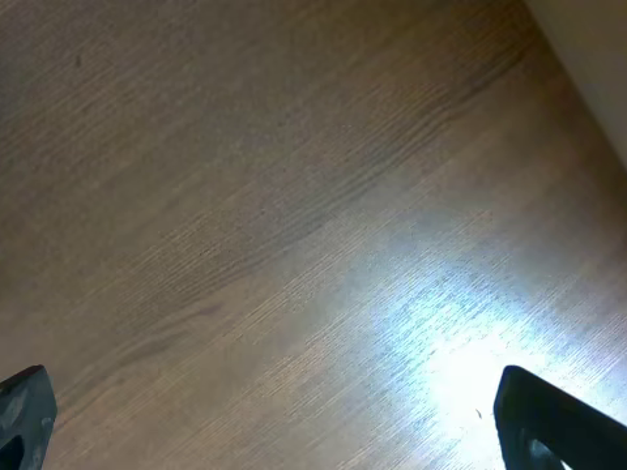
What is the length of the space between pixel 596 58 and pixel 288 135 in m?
0.264

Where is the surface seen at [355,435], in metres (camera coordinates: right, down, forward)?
(0.037, 0.176, 0.376)

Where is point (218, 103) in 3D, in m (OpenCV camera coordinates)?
(-0.076, -0.105, 0.334)

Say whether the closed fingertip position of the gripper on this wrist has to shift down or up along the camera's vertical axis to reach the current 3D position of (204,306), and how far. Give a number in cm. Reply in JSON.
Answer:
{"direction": "down", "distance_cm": 2.4}

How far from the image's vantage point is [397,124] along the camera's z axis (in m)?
0.368

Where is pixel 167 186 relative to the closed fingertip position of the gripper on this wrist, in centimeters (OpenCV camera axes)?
(-10.8, -7.3, 23.4)

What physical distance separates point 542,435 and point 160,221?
30.0 centimetres

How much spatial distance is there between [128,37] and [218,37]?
0.069 m

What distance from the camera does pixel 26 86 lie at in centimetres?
30.1

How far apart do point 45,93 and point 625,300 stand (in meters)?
0.545

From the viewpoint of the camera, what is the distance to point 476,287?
0.394 metres

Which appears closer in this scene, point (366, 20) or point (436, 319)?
point (366, 20)

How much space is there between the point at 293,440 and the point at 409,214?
0.219 meters

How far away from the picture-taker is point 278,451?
362 millimetres

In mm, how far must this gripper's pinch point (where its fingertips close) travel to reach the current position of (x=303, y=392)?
287

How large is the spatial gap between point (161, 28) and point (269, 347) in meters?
0.272

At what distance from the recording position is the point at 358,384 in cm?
37.4

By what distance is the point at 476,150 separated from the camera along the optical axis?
38.6 centimetres

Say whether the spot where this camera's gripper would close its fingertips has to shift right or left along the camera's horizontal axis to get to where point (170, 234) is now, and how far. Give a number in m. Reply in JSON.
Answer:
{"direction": "left", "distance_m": 0.107}

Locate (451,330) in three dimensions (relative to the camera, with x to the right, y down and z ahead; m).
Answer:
(0.122, 0.086, 0.391)

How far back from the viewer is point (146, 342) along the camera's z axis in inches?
13.07

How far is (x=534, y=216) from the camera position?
40.3 centimetres

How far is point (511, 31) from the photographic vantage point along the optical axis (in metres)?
0.387

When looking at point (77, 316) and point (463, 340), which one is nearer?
point (77, 316)

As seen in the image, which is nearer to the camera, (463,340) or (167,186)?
(167,186)
